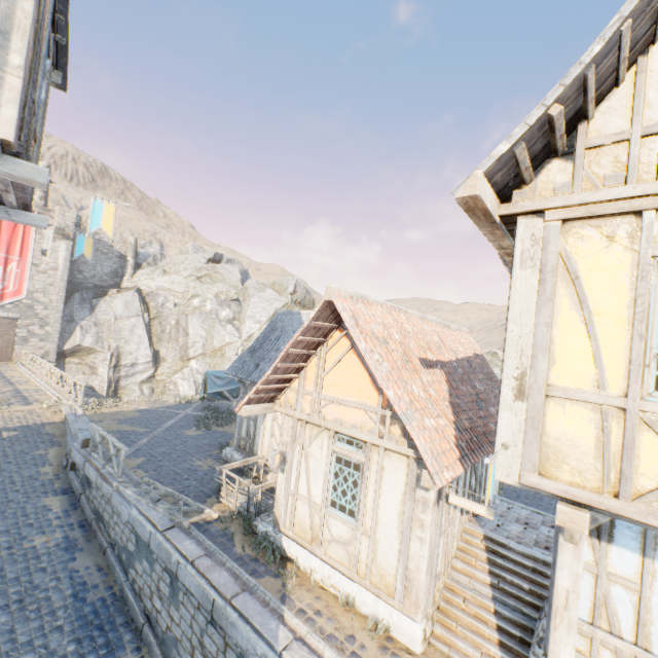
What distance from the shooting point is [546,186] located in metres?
3.68

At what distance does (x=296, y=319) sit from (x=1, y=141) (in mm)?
11418

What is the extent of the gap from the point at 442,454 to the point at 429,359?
327 centimetres

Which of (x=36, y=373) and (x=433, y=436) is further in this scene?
(x=36, y=373)

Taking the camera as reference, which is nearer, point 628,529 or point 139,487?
point 628,529

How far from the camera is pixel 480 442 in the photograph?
6910 mm

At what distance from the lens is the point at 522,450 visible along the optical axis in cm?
356

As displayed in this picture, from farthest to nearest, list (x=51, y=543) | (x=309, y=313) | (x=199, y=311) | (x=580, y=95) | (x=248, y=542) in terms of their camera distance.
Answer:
(x=199, y=311)
(x=309, y=313)
(x=51, y=543)
(x=248, y=542)
(x=580, y=95)

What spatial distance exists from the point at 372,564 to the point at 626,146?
769 centimetres

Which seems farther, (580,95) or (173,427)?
(173,427)

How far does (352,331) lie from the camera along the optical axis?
6160mm

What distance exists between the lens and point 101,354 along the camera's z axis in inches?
1326

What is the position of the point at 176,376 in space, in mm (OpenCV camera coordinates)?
(-15662, 4904, 33750)

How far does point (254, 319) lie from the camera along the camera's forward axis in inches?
1436

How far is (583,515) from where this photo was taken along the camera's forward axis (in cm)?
313

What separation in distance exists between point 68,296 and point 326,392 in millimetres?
38577

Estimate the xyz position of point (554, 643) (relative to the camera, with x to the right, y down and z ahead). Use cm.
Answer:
(281, 390, 409)

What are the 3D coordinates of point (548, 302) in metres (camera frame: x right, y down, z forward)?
(2.37, -0.28, 3.55)

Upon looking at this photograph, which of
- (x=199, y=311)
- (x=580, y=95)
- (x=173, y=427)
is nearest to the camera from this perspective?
(x=580, y=95)

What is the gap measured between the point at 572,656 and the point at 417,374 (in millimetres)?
4405

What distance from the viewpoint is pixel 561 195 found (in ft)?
11.6

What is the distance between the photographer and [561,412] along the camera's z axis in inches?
135

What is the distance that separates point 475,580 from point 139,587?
8314 millimetres
